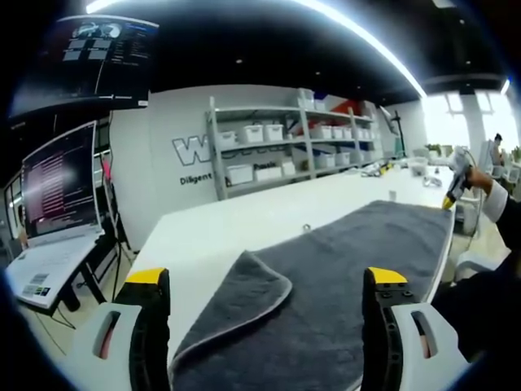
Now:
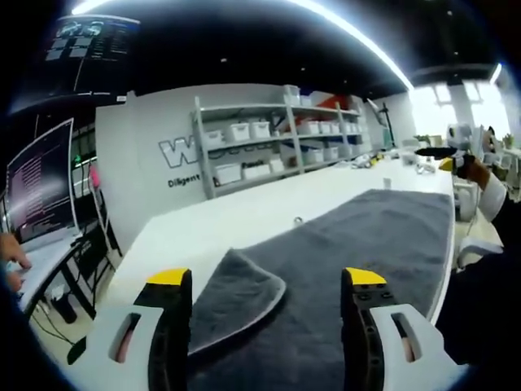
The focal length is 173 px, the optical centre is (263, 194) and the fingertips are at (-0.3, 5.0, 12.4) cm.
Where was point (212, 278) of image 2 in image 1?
[227, 276]
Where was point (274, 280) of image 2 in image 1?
[283, 281]
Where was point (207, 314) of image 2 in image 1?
[223, 306]
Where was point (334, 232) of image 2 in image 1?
[338, 241]
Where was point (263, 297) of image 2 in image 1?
[272, 294]
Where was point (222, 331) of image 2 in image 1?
[237, 321]
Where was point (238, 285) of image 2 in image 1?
[251, 283]
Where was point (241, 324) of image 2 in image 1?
[252, 315]
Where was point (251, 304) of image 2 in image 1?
[262, 299]
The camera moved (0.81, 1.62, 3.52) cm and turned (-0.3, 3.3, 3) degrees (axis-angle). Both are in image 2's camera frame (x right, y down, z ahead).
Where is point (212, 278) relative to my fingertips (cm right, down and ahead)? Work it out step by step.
Same point in image 1: (227, 276)
Lens distortion: too large to triangulate
Estimated depth ≈ 23.6 cm
Right of the camera ≈ -8.0 cm
Down from the camera ≈ 12.9 cm
From the fingertips = (right, down, depth) - fingertips = (-8.0, 12.9, 23.6) - (-0.3, 5.0, 12.4) = (-7.7, 7.9, 11.2) cm
If I closed now, would that point be between the fingertips? no
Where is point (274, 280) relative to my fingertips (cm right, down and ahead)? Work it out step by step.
Same point in image 1: (283, 281)
Lens distortion: small
Corrected for the turn = (283, 281) rotated by (0.3, -3.3, -3) degrees = (277, 278)
Parallax in x = 277 - 274 = 3 px, too small to triangulate
Estimated depth ≈ 20.9 cm
Right of the camera ≈ 1.5 cm
Down from the camera ≈ 11.4 cm
From the fingertips = (right, down, depth) - fingertips = (1.5, 11.4, 20.9) - (-0.3, 5.0, 12.4) = (1.8, 6.4, 8.5) cm
If I closed now, would that point be between the fingertips? no
